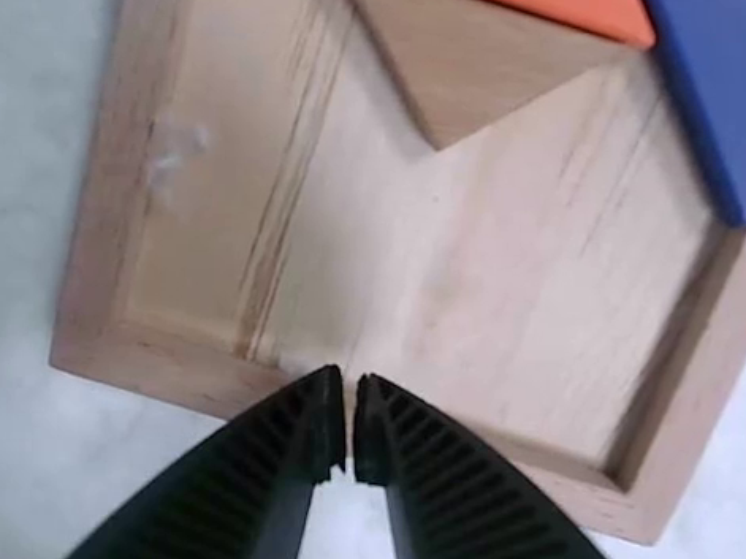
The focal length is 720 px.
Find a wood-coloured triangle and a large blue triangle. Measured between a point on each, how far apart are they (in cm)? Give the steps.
Wood-coloured triangle: at (464, 65), depth ≈ 12.8 cm
Large blue triangle: at (742, 18), depth ≈ 12.1 cm
Offset in the image plane ≈ 4.6 cm
Depth offset = 12.8 − 12.1 = 0.7 cm
Straight-line distance = √(offset in the image plane² + depth offset²) = √(4.6² + 0.7²) = 4.7 cm
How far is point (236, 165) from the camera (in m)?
0.139
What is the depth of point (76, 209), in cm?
14.4
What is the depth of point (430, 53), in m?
0.128
